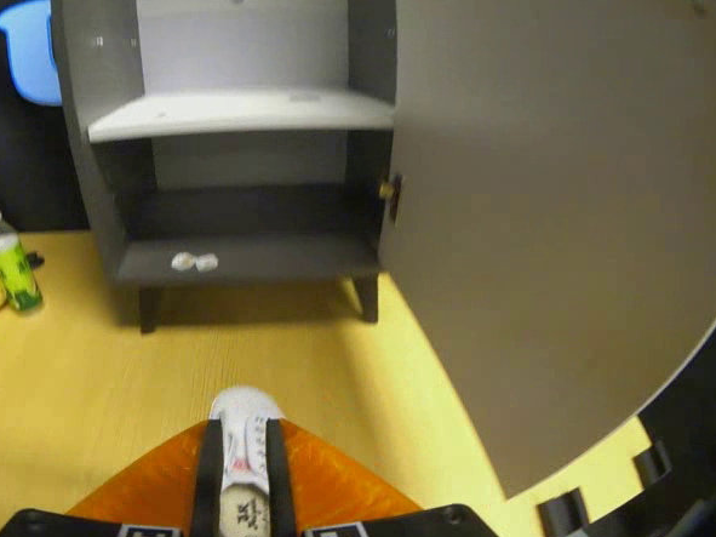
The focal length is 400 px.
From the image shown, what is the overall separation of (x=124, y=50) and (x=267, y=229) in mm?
366

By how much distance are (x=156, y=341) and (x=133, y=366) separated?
0.054 m

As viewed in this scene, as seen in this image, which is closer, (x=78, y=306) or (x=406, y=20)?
(x=406, y=20)

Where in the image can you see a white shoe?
(245, 467)

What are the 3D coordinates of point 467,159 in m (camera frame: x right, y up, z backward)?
(0.086, 0.091, -0.283)

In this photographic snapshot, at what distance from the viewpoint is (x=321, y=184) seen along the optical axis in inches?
25.55

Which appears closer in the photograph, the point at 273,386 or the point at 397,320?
the point at 273,386

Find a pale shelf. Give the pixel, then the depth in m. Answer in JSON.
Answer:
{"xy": [239, 112], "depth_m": 0.378}

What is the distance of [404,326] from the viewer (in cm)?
55.6

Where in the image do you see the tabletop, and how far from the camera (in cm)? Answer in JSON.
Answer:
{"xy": [45, 388], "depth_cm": 35.8}

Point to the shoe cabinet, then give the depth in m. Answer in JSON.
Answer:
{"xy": [239, 61], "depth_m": 0.542}

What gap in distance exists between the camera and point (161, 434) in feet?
1.165

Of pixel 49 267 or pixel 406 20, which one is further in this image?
pixel 49 267

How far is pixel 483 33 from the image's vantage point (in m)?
0.220

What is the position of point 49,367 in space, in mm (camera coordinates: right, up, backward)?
(-388, -157, -385)

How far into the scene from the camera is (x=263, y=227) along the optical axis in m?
0.519

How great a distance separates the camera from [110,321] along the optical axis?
47.6cm

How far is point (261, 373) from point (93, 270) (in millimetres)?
374

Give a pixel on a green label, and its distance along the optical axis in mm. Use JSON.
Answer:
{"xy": [12, 263], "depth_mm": 424}

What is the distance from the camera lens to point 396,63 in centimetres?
36.3

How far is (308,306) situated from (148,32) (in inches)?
22.24

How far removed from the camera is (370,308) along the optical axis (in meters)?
0.544
